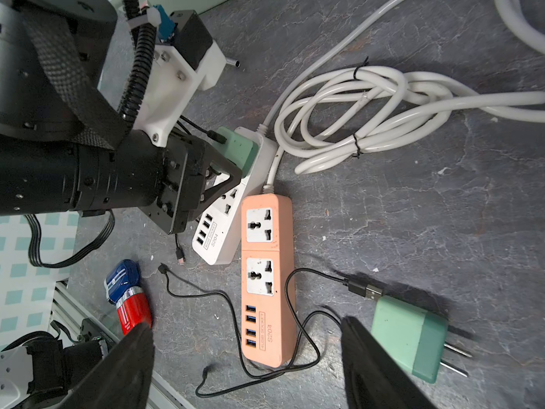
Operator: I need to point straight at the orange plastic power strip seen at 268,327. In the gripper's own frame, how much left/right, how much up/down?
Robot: 2.4 cm to the right and 13.8 cm down
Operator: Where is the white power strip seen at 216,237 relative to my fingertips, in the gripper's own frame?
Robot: 3.4 cm to the left, 9.7 cm down and 20.1 cm forward
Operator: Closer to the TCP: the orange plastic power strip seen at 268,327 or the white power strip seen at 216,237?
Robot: the orange plastic power strip
